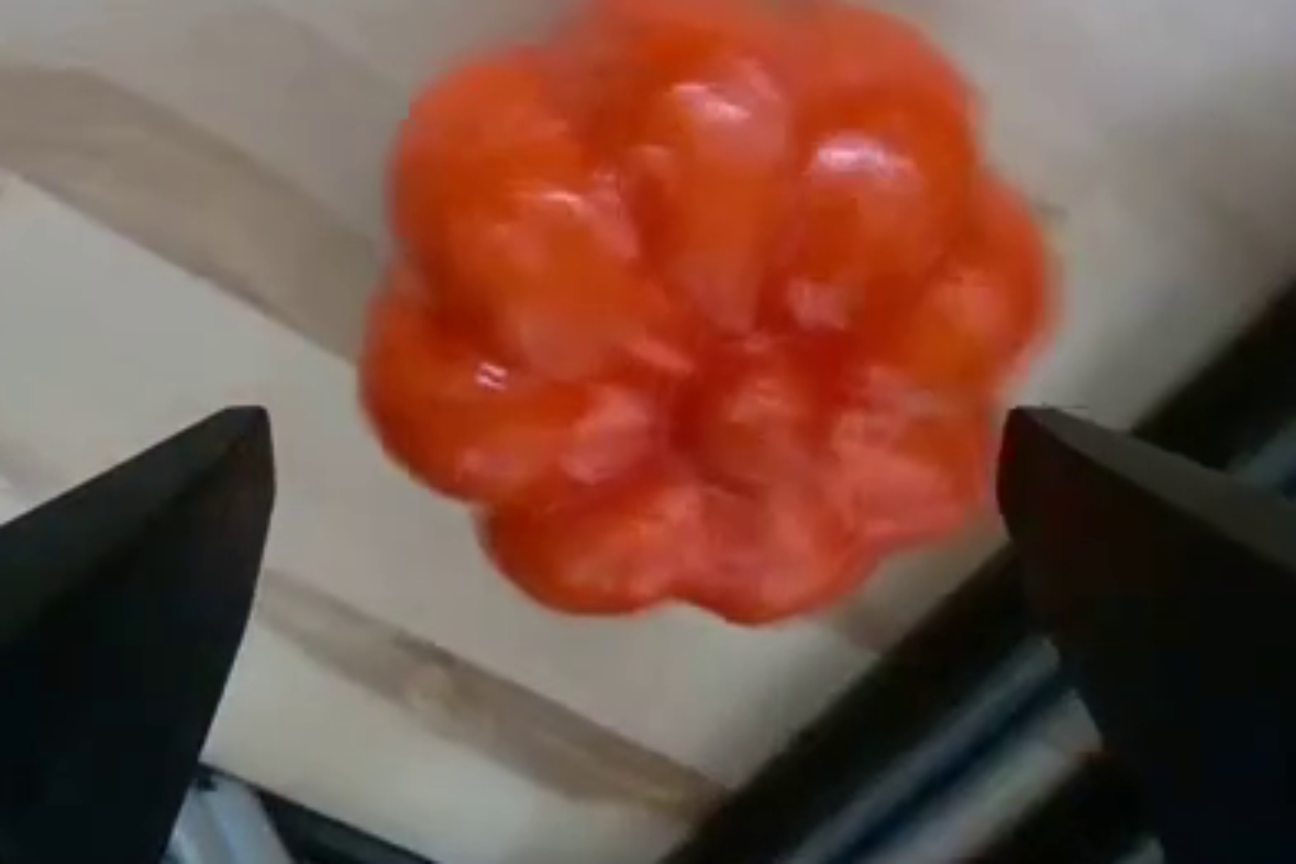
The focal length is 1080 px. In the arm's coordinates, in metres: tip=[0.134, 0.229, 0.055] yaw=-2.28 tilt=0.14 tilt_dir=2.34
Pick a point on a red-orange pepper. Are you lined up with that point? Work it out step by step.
Red-orange pepper: pixel (710, 321)
Spot straight below the gripper: (664, 430)
Gap right in the image: about 0.004 m
Gap up in the image: about 0.012 m
Image right, in the arm's axes = (cos(yaw), sin(yaw)) = (cos(-2.28), sin(-2.28)) = (-0.651, -0.759)
Image up, in the arm's axes = (-sin(yaw), cos(yaw)) = (0.759, -0.651)
Move = gap right * image right + gap up * image up = 0.004 * (-0.651, -0.759) + 0.012 * (0.759, -0.651) = (0.007, -0.011) m
New position = tip + move = (0.134, 0.229) + (0.007, -0.011) = (0.141, 0.218) m
Distance to move = sqrt(0.007^2 + (-0.011)^2) = 0.013 m
Lined up (within 0.02 m)? 0.013 < 0.02, so yes
